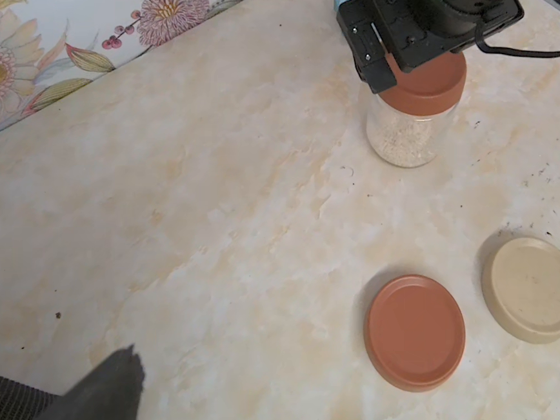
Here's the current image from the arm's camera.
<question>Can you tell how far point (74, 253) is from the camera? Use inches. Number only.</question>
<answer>17.3</answer>
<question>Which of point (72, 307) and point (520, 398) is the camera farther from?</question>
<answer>point (72, 307)</answer>
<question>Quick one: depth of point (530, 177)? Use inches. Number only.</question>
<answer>16.4</answer>
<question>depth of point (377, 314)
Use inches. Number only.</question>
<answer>14.5</answer>
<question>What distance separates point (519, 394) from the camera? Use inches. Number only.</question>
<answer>13.8</answer>
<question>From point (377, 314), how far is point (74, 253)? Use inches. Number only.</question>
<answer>10.8</answer>
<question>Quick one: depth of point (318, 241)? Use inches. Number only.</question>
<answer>16.4</answer>
